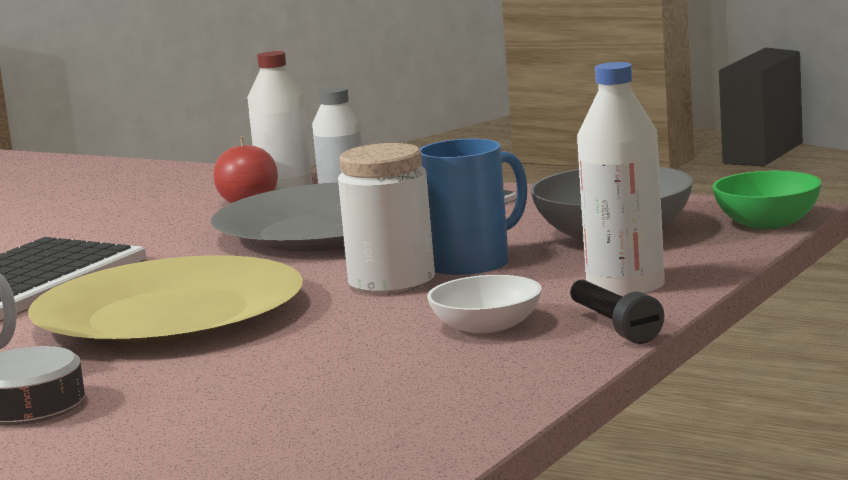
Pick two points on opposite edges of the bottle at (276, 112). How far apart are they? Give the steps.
Real size ≈ 14.6 cm
Edge pixels: (270, 51), (285, 187)
Size in pixels = √((285 - 270)² + (187 - 51)²) = 137 px
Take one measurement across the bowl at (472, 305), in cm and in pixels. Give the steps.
Real size ≈ 8.4 cm
Edge pixels: (432, 309), (538, 299)
Size in pixels = √((538 - 432)² + (309 - 299)²) = 106 px
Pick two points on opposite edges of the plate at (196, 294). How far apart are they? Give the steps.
Real size ≈ 23.1 cm
Edge pixels: (30, 317), (302, 281)
Size in pixels = √((302 - 30)² + (317 - 281)²) = 274 px
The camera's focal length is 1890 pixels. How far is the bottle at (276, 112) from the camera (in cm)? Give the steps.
Distance from the camera = focal length × real size / size in pixels = 1890 × 14.6 / 137 = 201.4 cm
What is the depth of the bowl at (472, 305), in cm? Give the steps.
Distance from the camera = focal length × real size / size in pixels = 1890 × 8.4 / 106 = 149.8 cm
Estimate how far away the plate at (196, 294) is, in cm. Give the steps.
Distance from the camera = focal length × real size / size in pixels = 1890 × 23.1 / 274 = 159.3 cm
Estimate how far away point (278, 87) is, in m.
2.001
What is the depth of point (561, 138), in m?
4.684
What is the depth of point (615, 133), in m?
1.542
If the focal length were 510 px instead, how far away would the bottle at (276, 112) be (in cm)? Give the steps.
Distance from the camera = focal length × real size / size in pixels = 510 × 14.6 / 137 = 54.4 cm
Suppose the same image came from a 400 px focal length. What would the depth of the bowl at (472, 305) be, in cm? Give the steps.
Distance from the camera = focal length × real size / size in pixels = 400 × 8.4 / 106 = 31.7 cm
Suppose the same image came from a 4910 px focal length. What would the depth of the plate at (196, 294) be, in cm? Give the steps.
Distance from the camera = focal length × real size / size in pixels = 4910 × 23.1 / 274 = 413.9 cm
